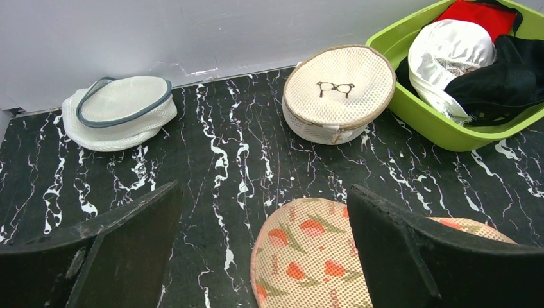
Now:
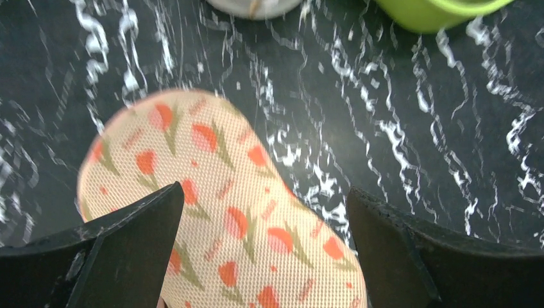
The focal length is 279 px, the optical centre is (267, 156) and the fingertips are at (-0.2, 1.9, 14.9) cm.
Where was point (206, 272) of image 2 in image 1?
out of view
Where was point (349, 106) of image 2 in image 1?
[409, 206]
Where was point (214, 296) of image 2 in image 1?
out of view
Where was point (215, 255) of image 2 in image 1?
out of view
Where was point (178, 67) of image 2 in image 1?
[276, 178]
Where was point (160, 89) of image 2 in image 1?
[263, 192]
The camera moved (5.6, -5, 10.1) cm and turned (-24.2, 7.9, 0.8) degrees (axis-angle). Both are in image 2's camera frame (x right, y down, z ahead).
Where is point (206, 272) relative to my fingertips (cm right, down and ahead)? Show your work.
Match in image 1: out of view, so can't triangulate
Depth by eye ≈ 23.9 cm
Right of the camera = (x - centre x) × depth / focal length = (206 - 267) × 23.9 / 279 = -5.2 cm
Down from the camera = (y - centre y) × depth / focal length = (272 - 156) × 23.9 / 279 = 9.9 cm
From the fingertips = (right, down, depth) - fingertips = (-5.2, 9.9, 23.9) - (-0.2, 1.9, 14.9) = (-5.0, 8.0, 9.0) cm
Between the fingers? no
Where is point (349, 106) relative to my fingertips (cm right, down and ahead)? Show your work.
Match in image 1: (409, 206)
Lens distortion: small
Without the rotation = (409, 206) rotated by (24.2, -7.9, -0.8) degrees = (365, 85)
Disparity in y = 85 - 106 = -21 px
Pixels from centre = 85 - 156 = -71 px
Depth = (focal length × move down - pixels from centre × move ahead) / disparity = (279 × (-5) - (-71) × 10.1) / (-21) = (-1395 - (-717.1)) / (-21) = -677.9 / (-21) = 32.3 cm
Right of the camera = (x - centre x) × depth / focal length = (349 - 267) × 32.3 / 279 = 9.5 cm
Down from the camera = (y - centre y) × depth / focal length = (106 - 156) × 32.3 / 279 = -5.8 cm
From the fingertips = (right, down, depth) - fingertips = (9.5, -5.8, 32.3) - (-0.2, 1.9, 14.9) = (9.7, -7.7, 17.4) cm
Between the fingers? no
